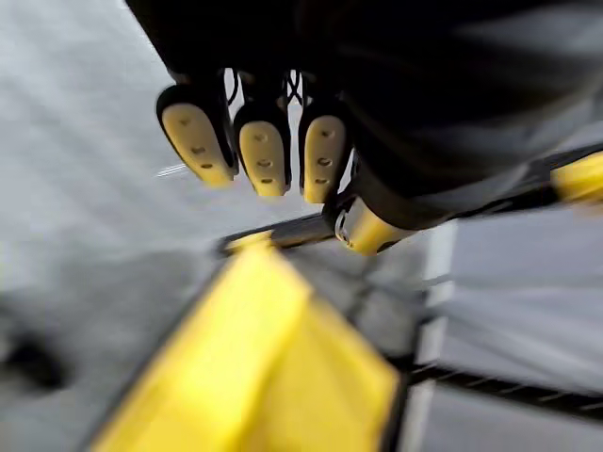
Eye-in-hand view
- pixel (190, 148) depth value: 8.8 cm
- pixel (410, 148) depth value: 6.3 cm
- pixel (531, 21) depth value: 3.7 cm
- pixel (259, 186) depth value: 11.7 cm
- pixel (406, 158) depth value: 6.7 cm
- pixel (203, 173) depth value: 10.1 cm
